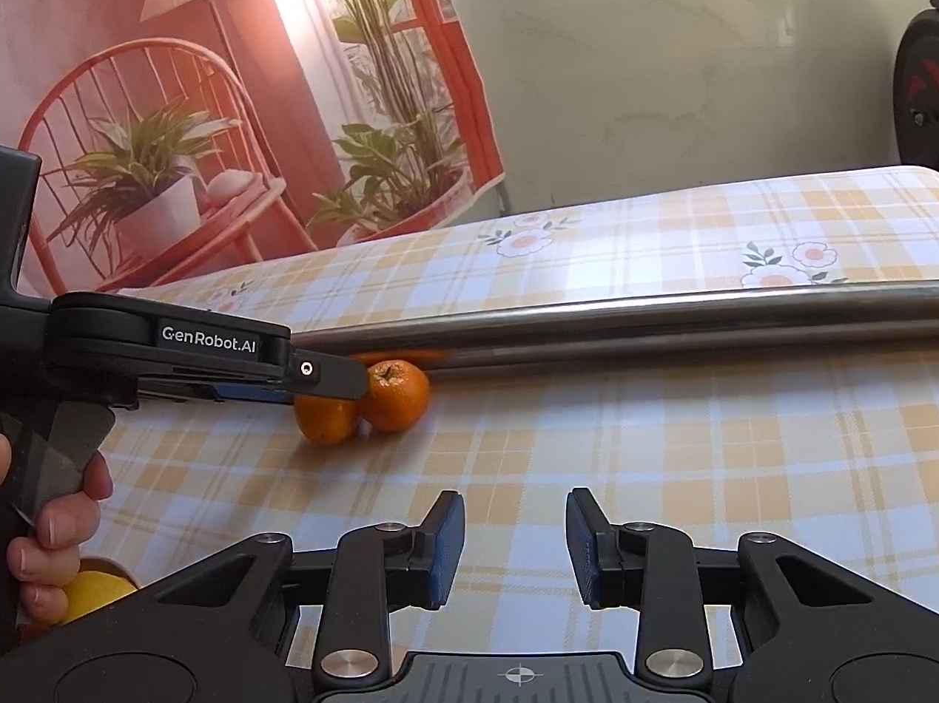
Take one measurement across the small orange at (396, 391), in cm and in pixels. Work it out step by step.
True size ~ 3.5 cm
Edges: (386, 432), (405, 361)
Apparent size = sqrt((405 - 386)**2 + (432 - 361)**2) = 73 px
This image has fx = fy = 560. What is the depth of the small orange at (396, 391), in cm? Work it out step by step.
Depth = focal length * true size / apparent size = 560 * 3.5 / 73 = 26.8 cm
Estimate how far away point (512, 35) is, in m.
1.111
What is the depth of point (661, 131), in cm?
122.4
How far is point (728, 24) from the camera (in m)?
1.007
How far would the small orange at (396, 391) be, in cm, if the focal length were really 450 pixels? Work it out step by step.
Depth = focal length * true size / apparent size = 450 * 3.5 / 73 = 21.6 cm
